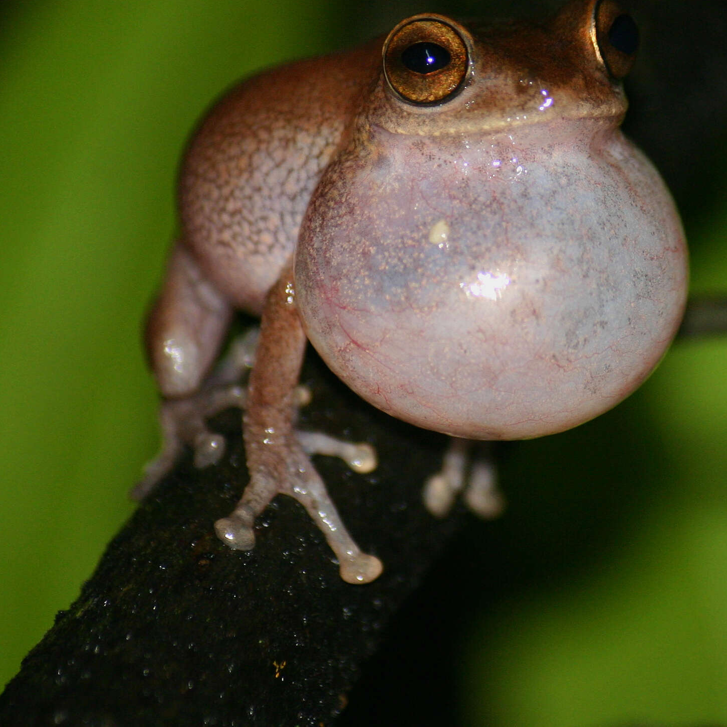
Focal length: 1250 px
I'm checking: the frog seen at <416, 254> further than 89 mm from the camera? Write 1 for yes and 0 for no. 0
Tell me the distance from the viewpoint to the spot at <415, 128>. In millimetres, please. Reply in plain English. I'd say 49 mm.
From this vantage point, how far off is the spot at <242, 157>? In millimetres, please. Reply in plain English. 57 mm, roughly.
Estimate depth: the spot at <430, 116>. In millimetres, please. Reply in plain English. 49 mm, roughly.
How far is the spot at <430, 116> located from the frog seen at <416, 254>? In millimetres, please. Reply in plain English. roughly 6 mm
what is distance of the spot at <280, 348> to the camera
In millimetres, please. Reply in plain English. Estimated at 54 mm.
